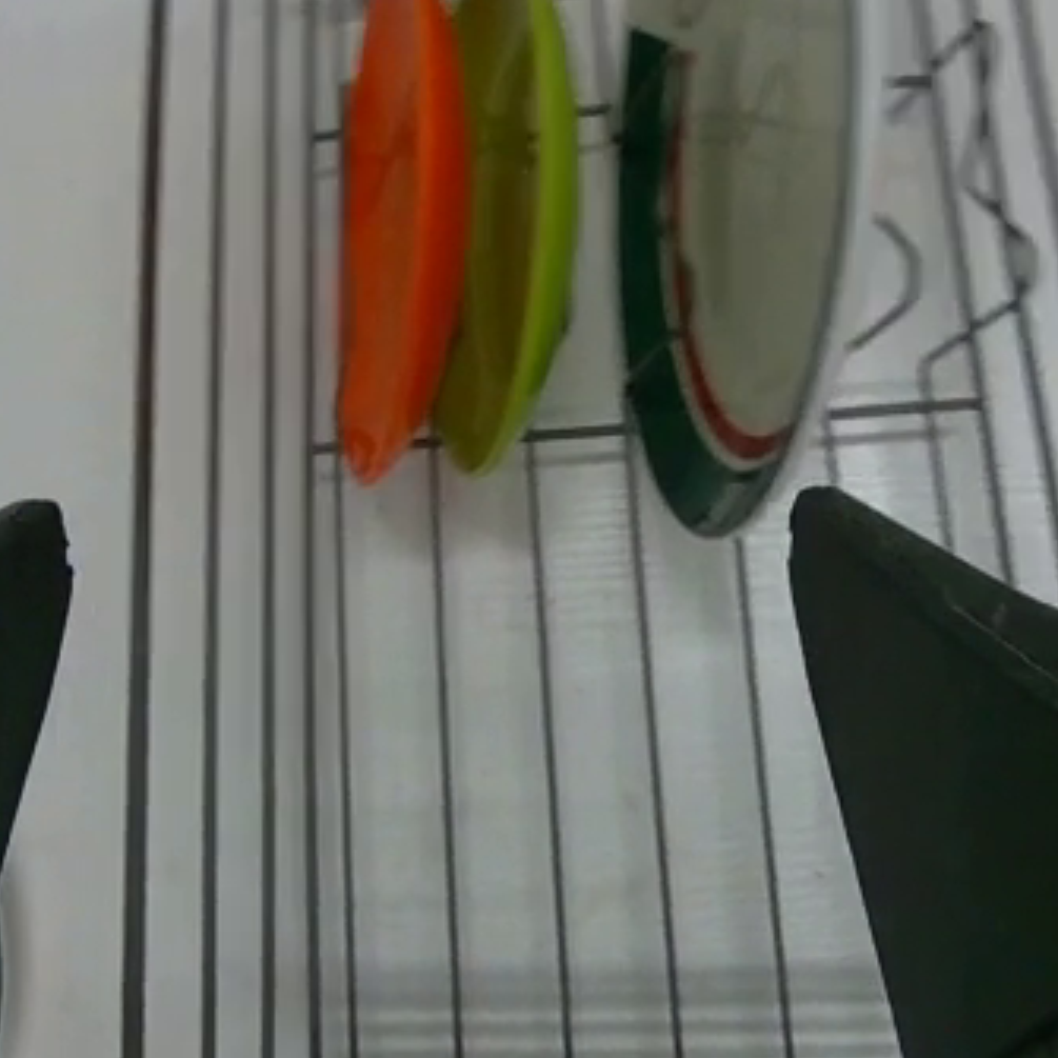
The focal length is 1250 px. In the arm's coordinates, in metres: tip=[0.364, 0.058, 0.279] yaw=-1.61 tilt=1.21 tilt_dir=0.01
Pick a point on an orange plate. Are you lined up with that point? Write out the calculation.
Orange plate: at (405, 121)
Spot straight below the gripper: (569, 687)
Gap right in the picture: about -0.028 m
Gap up in the picture: about 0.130 m
Picture right, in the arm's axes = (cos(yaw), sin(yaw)) = (cos(-1.61), sin(-1.61)) = (-0.039, -0.999)
Picture up, in the arm's axes = (-sin(yaw), cos(yaw)) = (0.999, -0.039)
Move = gap right * picture right + gap up * picture up = -0.028 * (-0.039, -0.999) + 0.130 * (0.999, -0.039) = (0.131, 0.023) m
New position = tip + move = (0.364, 0.058) + (0.131, 0.023) = (0.495, 0.081) m
Distance to move = sqrt(0.131^2 + 0.023^2) = 0.133 m
Lined up (within 0.02 m)? 0.133 >= 0.02, so no
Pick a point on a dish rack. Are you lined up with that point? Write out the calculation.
Dish rack: at (481, 794)
Spot straight below the gripper: (569, 687)
Gap right in the picture: about -0.028 m
Gap up in the picture: about -0.031 m
Picture right, in the arm's axes = (cos(yaw), sin(yaw)) = (cos(-1.61), sin(-1.61)) = (-0.039, -0.999)
Picture up, in the arm's axes = (-sin(yaw), cos(yaw)) = (0.999, -0.039)
Move = gap right * picture right + gap up * picture up = -0.028 * (-0.039, -0.999) + (-0.031) * (0.999, -0.039) = (-0.030, 0.029) m
New position = tip + move = (0.364, 0.058) + (-0.030, 0.029) = (0.334, 0.087) m
Distance to move = sqrt((-0.030)^2 + 0.029^2) = 0.042 m
Lined up (within 0.02 m)? 0.042 >= 0.02, so no
